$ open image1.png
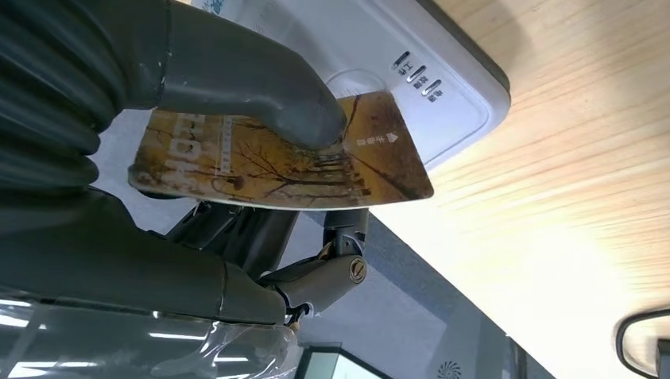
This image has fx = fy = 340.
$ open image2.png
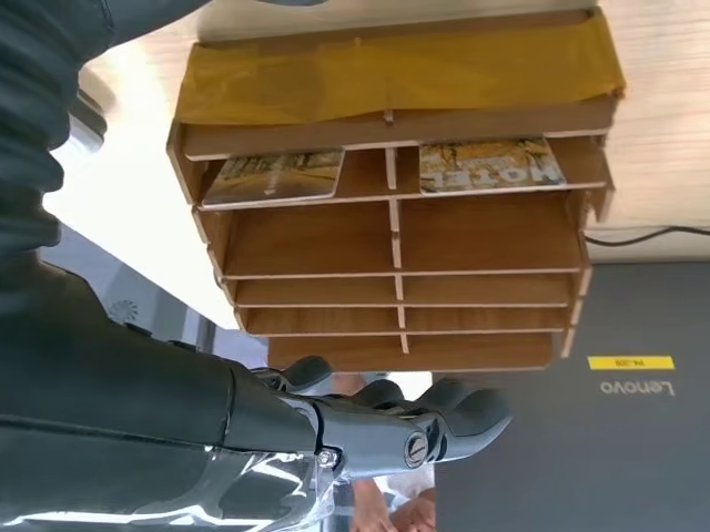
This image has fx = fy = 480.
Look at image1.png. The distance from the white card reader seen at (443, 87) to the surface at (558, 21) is 0.048 m.
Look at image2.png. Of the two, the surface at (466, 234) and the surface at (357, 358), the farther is the surface at (357, 358).
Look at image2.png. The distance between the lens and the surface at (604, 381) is 0.414 m.
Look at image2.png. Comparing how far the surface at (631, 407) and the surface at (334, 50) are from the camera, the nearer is the surface at (334, 50).
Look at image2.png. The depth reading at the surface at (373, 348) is 0.321 m.
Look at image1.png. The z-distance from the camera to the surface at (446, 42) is 0.118 m.
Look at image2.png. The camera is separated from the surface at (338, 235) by 0.279 m.
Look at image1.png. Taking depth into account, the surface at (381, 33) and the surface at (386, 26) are 0.003 m apart.
